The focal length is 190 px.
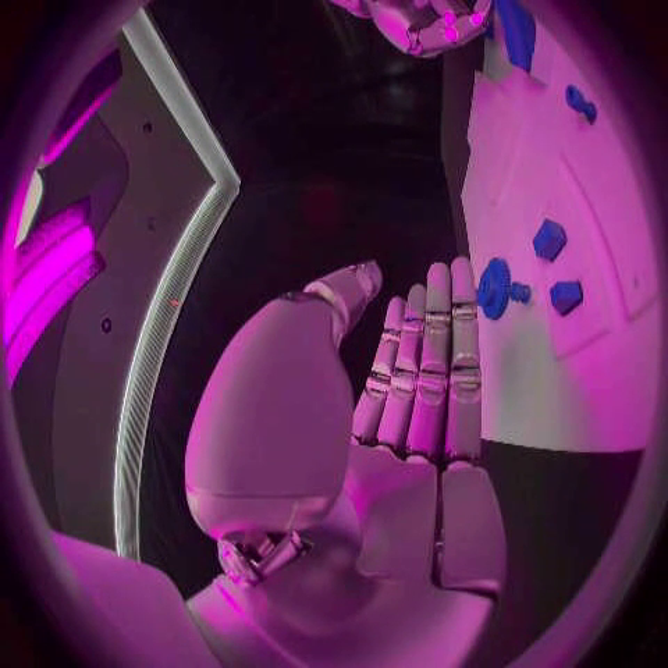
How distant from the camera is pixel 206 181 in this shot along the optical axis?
1.075 metres

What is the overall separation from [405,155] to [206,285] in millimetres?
1391

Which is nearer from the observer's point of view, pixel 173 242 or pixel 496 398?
pixel 496 398

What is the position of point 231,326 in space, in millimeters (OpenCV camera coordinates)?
(-545, -26, 902)

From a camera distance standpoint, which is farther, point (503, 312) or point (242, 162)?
point (242, 162)

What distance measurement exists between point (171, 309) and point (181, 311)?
7.5 centimetres

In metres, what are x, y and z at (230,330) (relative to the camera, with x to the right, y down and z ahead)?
(-0.551, -0.008, 0.897)

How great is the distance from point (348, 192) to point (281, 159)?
2.130 feet

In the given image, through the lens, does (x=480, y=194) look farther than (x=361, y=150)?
No

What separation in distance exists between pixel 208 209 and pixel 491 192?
5.265ft

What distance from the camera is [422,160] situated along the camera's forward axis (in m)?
0.823

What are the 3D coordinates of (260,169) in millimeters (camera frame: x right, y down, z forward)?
(-591, -1022, 1210)

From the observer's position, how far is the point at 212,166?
1060 mm

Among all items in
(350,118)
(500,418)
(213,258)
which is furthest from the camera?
(213,258)

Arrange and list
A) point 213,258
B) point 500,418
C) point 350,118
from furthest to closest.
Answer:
1. point 213,258
2. point 350,118
3. point 500,418

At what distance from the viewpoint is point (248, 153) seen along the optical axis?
110.9 centimetres

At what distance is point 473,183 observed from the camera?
22.2 cm

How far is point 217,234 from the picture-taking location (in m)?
1.184

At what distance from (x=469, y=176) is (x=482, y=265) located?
14.3 centimetres

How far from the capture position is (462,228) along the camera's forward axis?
1.027 feet

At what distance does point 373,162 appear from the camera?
0.932 meters

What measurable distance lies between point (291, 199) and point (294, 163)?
34.6 cm

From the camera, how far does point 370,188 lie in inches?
34.72
